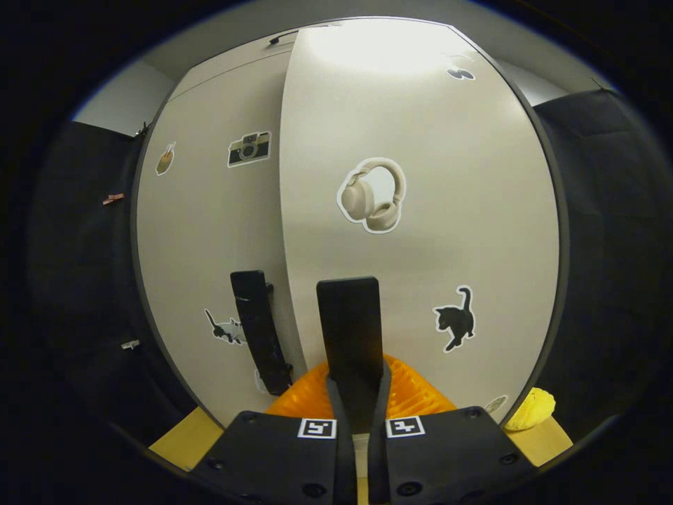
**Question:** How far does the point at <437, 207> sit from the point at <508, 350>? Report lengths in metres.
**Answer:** 0.159 metres

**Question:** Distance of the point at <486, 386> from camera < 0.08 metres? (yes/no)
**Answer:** no

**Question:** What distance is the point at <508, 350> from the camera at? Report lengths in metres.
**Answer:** 0.139 metres

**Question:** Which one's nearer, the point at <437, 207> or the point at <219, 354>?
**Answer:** the point at <437, 207>

